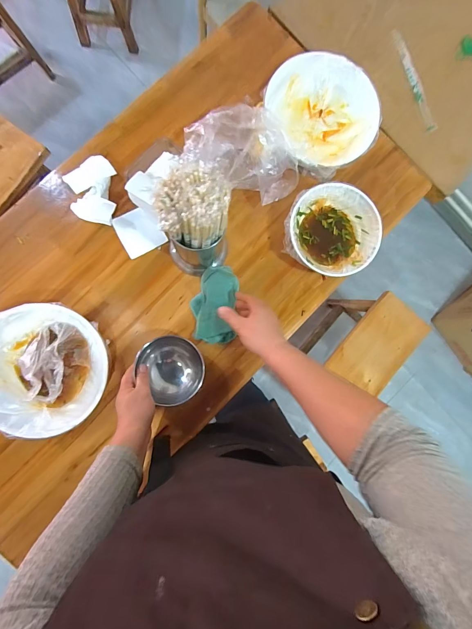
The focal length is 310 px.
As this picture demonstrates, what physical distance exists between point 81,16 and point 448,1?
135.5 centimetres

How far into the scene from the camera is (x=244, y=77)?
2.286 ft

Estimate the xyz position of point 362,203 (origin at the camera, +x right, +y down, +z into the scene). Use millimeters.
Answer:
(260, -228, 633)

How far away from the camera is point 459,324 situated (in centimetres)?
136.4

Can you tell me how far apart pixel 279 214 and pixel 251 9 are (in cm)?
48.2

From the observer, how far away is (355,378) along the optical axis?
985 millimetres

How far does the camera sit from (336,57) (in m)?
0.65

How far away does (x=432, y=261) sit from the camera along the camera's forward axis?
4.739 feet

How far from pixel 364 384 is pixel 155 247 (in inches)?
30.07

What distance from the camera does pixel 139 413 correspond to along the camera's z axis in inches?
19.35

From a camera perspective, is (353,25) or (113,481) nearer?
(113,481)

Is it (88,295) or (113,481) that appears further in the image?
(88,295)

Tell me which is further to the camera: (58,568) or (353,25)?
(353,25)

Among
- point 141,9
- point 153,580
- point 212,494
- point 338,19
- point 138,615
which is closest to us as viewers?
point 138,615

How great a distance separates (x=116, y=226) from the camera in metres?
0.64

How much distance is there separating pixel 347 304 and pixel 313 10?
0.89 metres

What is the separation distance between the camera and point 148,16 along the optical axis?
1.41m

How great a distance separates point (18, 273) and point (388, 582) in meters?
0.73

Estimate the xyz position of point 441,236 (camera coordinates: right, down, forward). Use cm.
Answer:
(95.6, -36.3, 143.1)

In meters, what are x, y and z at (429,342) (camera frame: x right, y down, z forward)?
(0.959, 0.141, 1.520)

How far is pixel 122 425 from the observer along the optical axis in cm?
48.7

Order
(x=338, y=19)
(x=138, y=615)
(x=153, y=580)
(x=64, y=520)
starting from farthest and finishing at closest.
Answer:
(x=338, y=19)
(x=64, y=520)
(x=153, y=580)
(x=138, y=615)

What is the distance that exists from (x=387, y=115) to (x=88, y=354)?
864 millimetres
